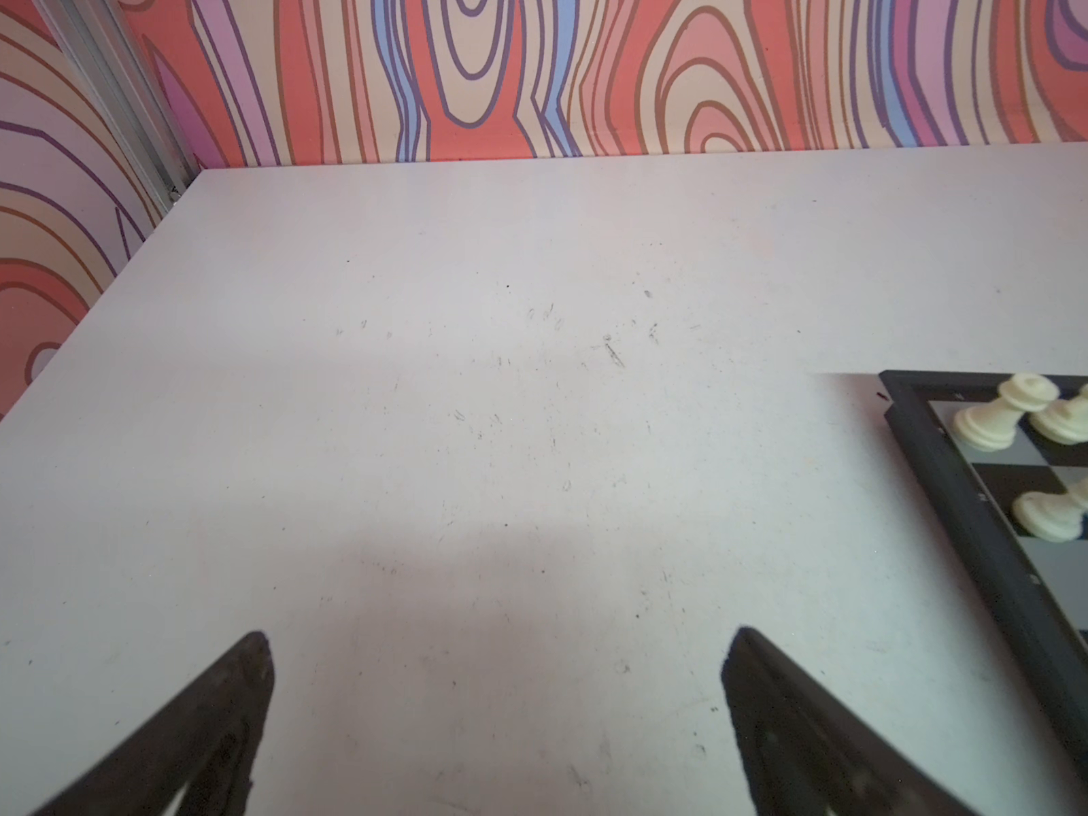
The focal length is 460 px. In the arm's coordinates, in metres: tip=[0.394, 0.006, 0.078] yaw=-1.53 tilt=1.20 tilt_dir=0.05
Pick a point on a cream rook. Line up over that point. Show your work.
Cream rook: pixel (1004, 416)
Going straight down, the gripper lands at: (495, 727)
Offset right in the picture ≈ 0.184 m
Offset up in the picture ≈ 0.080 m
Picture right, in the arm's axes = (cos(yaw), sin(yaw)) = (cos(-1.53), sin(-1.53)) = (0.041, -0.999)
Picture up, in the arm's axes = (-sin(yaw), cos(yaw)) = (0.999, 0.041)
Move = offset right × picture right + offset up × picture up = 0.184 × (0.041, -0.999) + 0.080 × (0.999, 0.041) = (0.087, -0.181) m
Target = tip + move = (0.394, 0.006) + (0.087, -0.181) = (0.481, -0.175) m
Length of the move = √(0.087² + (-0.181)²) = 0.201 m
Already lined up (within 0.02 m)? 0.201 ≥ 0.02, so no
